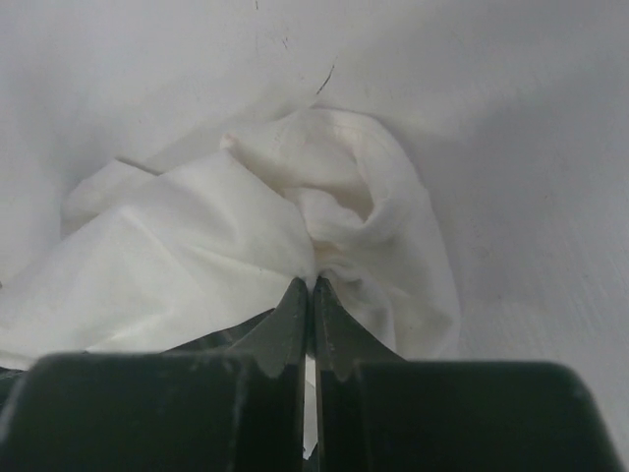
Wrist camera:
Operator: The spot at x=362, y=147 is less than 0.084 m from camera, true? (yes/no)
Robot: no
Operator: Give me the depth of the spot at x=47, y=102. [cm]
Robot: 28.3 cm
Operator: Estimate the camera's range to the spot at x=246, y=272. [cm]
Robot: 16.8 cm
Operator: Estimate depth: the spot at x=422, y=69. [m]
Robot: 0.133 m
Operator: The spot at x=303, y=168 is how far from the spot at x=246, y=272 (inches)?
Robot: 2.0 in
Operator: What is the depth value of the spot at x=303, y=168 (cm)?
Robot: 15.9 cm
